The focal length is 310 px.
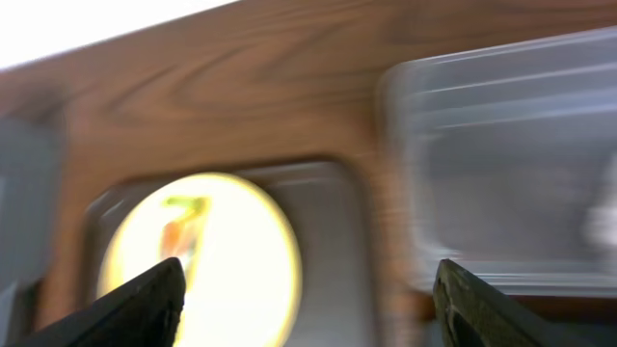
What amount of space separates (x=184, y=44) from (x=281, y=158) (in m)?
0.19

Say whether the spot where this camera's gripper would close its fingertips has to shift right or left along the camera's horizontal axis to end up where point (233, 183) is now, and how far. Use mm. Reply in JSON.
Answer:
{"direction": "left", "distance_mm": 65}

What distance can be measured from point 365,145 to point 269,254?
132 millimetres

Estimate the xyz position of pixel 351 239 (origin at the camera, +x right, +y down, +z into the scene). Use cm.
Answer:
(4.0, 5.9, 27.2)

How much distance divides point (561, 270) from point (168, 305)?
265mm

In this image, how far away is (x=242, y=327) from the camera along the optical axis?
27.0 cm

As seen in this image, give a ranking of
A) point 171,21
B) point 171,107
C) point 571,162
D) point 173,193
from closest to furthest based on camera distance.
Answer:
1. point 571,162
2. point 173,193
3. point 171,107
4. point 171,21

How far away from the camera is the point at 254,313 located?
0.886 ft

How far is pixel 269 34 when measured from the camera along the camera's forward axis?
1.116 ft

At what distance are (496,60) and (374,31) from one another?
11.5 cm

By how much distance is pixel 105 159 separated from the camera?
1.172ft

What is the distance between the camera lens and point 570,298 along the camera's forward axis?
22.4 centimetres

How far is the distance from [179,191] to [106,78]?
202 mm

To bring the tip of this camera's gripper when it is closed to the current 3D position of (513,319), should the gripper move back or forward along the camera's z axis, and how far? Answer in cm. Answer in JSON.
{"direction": "back", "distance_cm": 3.2}

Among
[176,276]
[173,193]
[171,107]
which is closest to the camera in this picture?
[176,276]

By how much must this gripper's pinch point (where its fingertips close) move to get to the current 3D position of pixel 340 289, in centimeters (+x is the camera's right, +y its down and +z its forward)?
(3.0, 6.5, 17.0)

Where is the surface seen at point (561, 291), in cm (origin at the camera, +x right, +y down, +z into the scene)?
(18.7, 8.7, 22.6)

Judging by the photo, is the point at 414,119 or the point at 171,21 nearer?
the point at 414,119

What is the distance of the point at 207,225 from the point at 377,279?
0.16 m

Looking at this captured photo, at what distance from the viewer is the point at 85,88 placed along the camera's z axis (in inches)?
15.29

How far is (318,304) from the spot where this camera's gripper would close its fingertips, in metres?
0.19

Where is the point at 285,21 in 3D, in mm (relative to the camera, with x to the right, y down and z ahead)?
(-21, -164, 339)

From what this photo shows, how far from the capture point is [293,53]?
328mm

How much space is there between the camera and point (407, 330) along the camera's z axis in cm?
24.6

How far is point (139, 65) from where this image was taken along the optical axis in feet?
1.23

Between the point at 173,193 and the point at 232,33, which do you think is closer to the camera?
the point at 173,193
